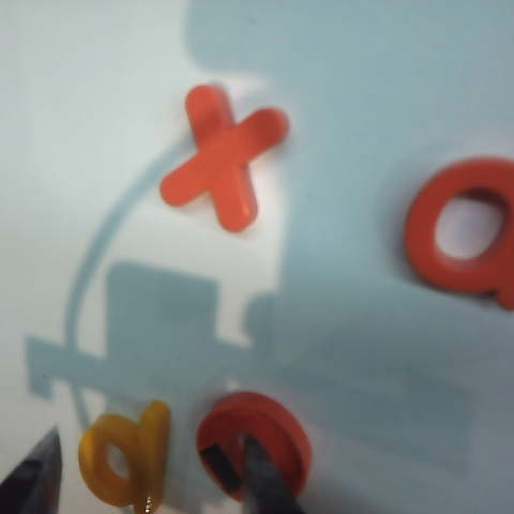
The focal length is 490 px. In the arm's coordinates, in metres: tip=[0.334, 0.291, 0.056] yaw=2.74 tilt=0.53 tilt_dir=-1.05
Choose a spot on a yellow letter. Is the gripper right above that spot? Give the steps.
Yellow letter: at (126, 455)
Spot straight below the gripper: (194, 396)
Error right in the image ≈ -0.017 m
Error up in the image ≈ -0.019 m
Image right, in the arm's axes = (cos(yaw), sin(yaw)) = (cos(2.74), sin(2.74)) = (-0.920, 0.391)
Image up, in the arm's axes = (-sin(yaw), cos(yaw)) = (-0.391, -0.920)
Move = error right · image right + error up · image up = -0.017 · (-0.920, 0.391) + (-0.019) · (-0.391, -0.920) = (0.023, 0.011) m
Target = tip + move = (0.334, 0.291) + (0.023, 0.011) = (0.357, 0.302) m
Distance to move = √(0.023² + 0.011²) = 0.025 m
Lined up (within 0.02 m)? 0.025 ≥ 0.02, so no
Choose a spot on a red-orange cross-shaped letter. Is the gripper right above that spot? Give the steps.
Red-orange cross-shaped letter: at (223, 157)
Spot straight below the gripper: (194, 396)
Error right in the image ≈ 0.008 m
Error up in the image ≈ 0.055 m
Image right, in the arm's axes = (cos(yaw), sin(yaw)) = (cos(2.74), sin(2.74)) = (-0.920, 0.391)
Image up, in the arm's axes = (-sin(yaw), cos(yaw)) = (-0.391, -0.920)
Move = error right · image right + error up · image up = 0.008 · (-0.920, 0.391) + 0.055 · (-0.391, -0.920) = (-0.029, -0.047) m
Target = tip + move = (0.334, 0.291) + (-0.029, -0.047) = (0.305, 0.244) m
Distance to move = √((-0.029)² + (-0.047)²) = 0.055 m
Lined up (within 0.02 m)? 0.055 ≥ 0.02, so no
